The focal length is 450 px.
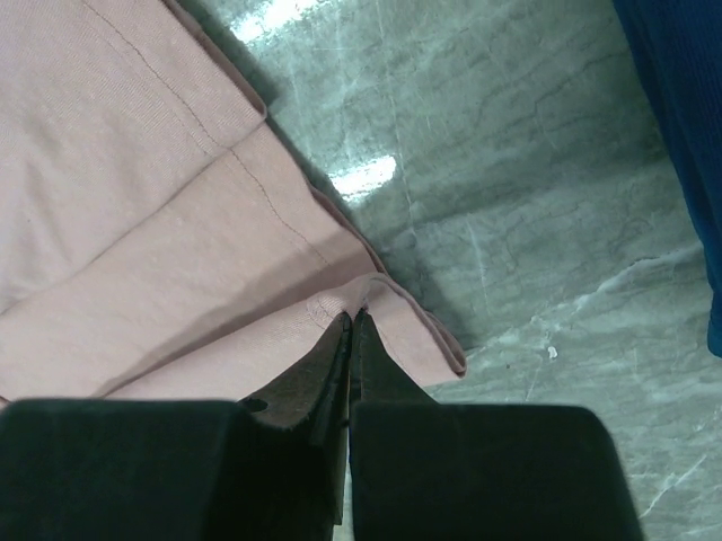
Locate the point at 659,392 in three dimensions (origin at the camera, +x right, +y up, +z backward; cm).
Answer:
(12.6, -5.4, -19.1)

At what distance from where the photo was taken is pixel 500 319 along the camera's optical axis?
18.6 centimetres

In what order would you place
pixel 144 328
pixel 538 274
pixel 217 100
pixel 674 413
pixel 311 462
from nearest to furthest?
pixel 311 462
pixel 217 100
pixel 538 274
pixel 674 413
pixel 144 328

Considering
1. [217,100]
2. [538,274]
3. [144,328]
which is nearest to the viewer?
[217,100]

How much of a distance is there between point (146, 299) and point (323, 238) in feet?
0.381

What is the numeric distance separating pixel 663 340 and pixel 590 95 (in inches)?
4.19

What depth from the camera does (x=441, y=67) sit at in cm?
12.9

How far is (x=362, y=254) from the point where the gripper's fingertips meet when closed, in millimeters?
38

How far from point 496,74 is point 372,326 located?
0.081m

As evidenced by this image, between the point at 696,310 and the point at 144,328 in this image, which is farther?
the point at 144,328

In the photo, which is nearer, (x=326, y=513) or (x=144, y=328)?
(x=326, y=513)

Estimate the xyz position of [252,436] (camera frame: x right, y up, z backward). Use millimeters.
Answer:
(-10, -15, -38)

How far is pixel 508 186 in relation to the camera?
14.7cm

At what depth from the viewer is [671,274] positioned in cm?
15.4

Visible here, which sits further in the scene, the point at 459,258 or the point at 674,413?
the point at 674,413

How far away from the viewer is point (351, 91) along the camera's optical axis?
13.9 cm

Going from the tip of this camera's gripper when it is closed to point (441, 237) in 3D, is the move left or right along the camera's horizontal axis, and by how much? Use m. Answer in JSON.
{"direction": "right", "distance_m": 0.032}

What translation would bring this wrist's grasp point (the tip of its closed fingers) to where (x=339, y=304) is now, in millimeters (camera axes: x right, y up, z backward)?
(-7, 4, -20)

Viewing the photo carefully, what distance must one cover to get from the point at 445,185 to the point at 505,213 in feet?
0.077

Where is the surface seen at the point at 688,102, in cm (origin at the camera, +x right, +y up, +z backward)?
(6.7, 3.5, -9.3)

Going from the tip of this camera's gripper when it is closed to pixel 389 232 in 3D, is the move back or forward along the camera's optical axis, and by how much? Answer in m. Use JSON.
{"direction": "forward", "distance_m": 0.021}

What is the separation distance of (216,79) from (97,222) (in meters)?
0.100

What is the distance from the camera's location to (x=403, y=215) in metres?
0.164

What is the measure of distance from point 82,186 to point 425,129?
0.146 m

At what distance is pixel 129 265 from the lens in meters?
0.217

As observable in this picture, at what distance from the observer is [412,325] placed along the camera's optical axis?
7.13 inches

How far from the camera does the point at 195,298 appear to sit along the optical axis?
0.727 feet
